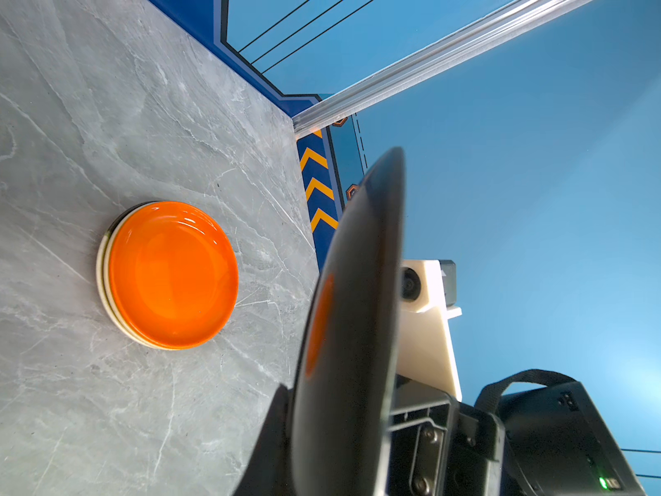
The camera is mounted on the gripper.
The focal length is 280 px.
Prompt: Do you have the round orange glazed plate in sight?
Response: yes

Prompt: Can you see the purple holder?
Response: no

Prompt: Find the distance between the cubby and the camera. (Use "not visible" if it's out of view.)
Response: not visible

